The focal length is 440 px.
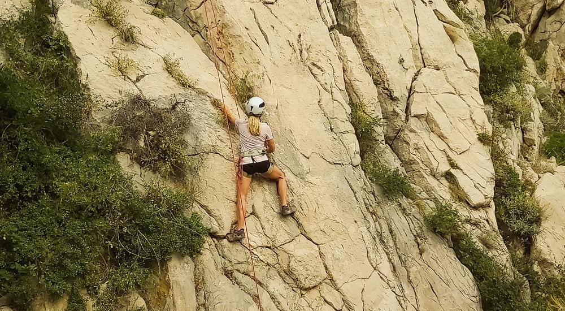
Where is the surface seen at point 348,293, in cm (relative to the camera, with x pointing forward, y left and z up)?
(815, -123, -258)

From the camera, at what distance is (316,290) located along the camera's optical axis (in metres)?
7.92

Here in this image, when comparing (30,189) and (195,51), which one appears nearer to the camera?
(30,189)

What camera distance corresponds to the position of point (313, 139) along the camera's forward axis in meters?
9.43

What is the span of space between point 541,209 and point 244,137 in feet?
28.1

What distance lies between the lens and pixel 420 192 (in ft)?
35.4

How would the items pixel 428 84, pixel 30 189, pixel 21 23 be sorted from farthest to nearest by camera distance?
pixel 428 84 > pixel 21 23 > pixel 30 189

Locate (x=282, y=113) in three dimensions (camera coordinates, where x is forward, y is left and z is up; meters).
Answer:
(9.34, -0.01, 0.89)

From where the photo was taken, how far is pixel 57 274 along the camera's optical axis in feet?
18.9

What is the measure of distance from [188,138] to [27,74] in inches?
115

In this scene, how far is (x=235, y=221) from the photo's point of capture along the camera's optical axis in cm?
782

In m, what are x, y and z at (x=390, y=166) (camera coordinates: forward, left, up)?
(10.70, -2.65, -0.27)

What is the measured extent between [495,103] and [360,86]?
16.2 ft

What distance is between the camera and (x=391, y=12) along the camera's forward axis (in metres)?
12.6

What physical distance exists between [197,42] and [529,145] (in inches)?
409

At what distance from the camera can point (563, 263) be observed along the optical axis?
36.4 ft

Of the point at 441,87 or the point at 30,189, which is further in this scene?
the point at 441,87

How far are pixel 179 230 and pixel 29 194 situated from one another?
2.19 metres

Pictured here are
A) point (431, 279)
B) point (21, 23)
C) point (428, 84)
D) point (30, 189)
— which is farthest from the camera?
point (428, 84)

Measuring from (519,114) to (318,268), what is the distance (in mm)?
8954

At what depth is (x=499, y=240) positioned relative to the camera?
35.3 ft

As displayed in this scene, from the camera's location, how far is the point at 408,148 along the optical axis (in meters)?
11.2

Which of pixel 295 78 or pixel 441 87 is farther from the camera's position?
pixel 441 87
